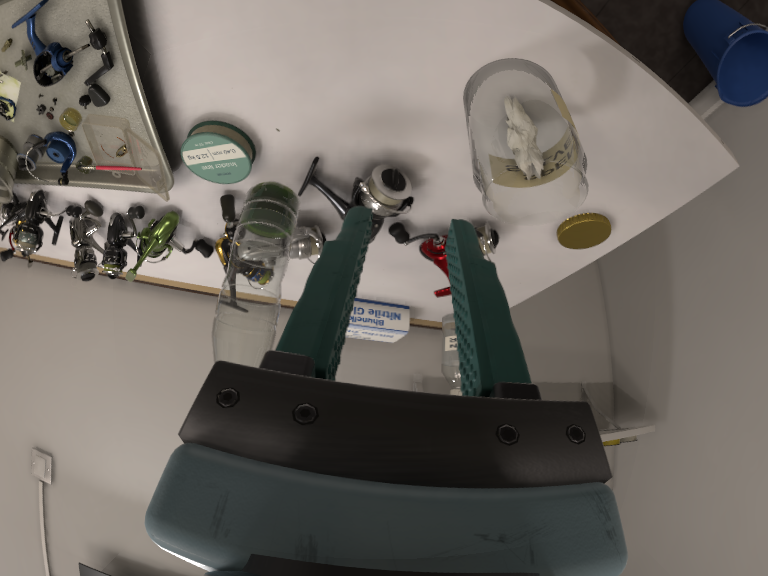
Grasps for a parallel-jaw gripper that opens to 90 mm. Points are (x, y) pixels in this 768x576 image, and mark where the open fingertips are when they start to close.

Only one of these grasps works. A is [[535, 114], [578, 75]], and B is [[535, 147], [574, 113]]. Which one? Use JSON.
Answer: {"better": "A", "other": "misses"}

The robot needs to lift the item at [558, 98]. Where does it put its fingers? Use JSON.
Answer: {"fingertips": [[546, 104], [569, 87]]}

